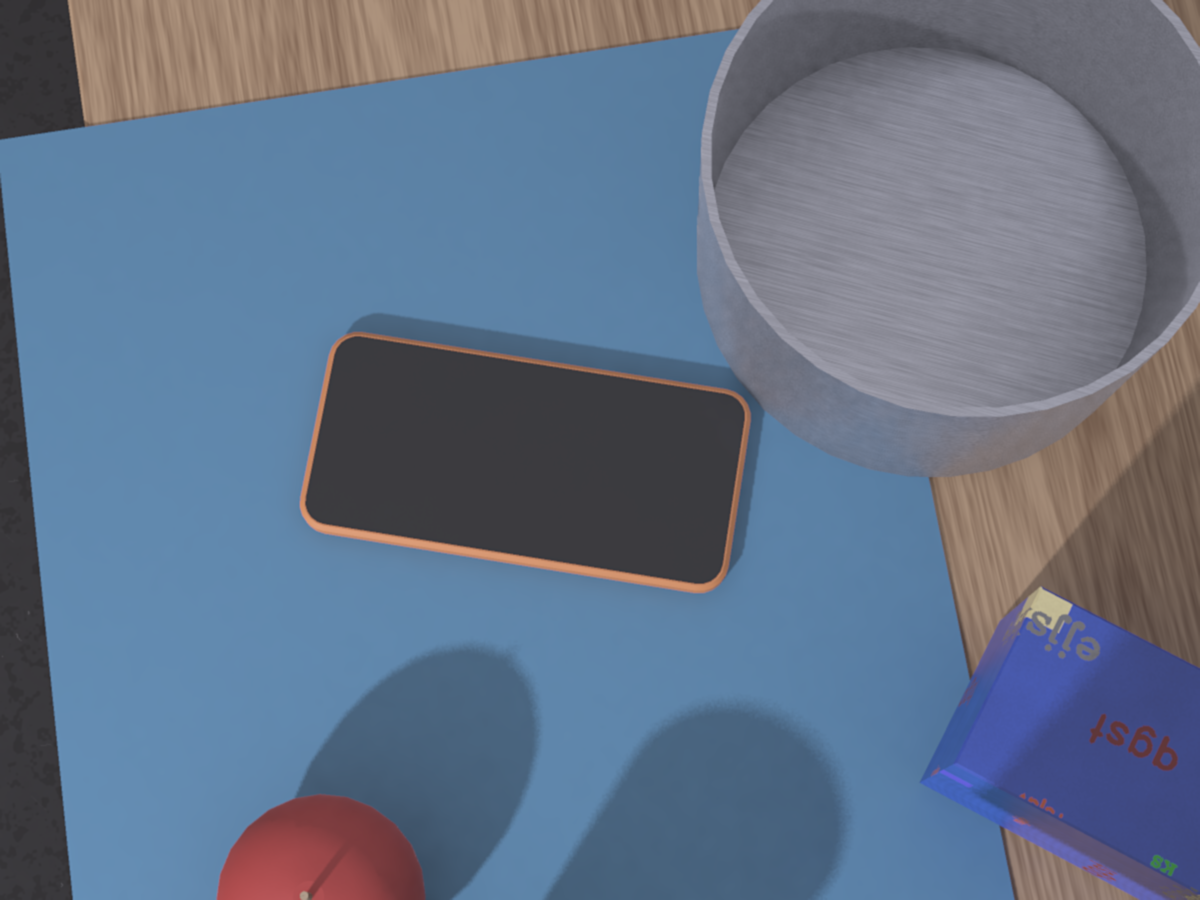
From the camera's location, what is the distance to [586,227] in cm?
76.2

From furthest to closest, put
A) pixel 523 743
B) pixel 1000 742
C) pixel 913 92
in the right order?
pixel 913 92
pixel 523 743
pixel 1000 742

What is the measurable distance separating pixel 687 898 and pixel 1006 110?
0.31 metres

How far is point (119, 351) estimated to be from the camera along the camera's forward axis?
0.75m

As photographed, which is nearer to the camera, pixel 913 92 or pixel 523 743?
pixel 523 743

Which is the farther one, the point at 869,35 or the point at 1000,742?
the point at 869,35

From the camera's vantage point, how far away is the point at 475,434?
73.5 cm

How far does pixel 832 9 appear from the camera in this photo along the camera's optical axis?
72.6 centimetres

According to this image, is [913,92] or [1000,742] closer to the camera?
[1000,742]

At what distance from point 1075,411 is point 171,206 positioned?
0.33 m

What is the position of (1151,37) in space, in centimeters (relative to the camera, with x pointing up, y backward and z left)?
(13.6, -69.4, -18.2)

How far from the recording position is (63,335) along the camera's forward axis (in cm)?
75.3

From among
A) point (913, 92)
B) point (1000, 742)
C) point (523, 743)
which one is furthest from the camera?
point (913, 92)

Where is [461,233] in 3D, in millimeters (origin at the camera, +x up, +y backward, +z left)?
(79, -762, 50)

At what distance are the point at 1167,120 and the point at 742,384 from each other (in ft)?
0.56

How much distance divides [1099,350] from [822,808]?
190 millimetres

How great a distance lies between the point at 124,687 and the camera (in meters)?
0.72

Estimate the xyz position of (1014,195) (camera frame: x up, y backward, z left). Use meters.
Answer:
(0.092, -0.761, -0.150)

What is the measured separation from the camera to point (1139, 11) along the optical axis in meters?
0.69

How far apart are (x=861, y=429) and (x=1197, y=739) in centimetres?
14.4

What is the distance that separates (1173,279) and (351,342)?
0.28 meters

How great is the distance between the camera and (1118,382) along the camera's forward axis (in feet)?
2.17

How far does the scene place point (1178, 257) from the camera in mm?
711
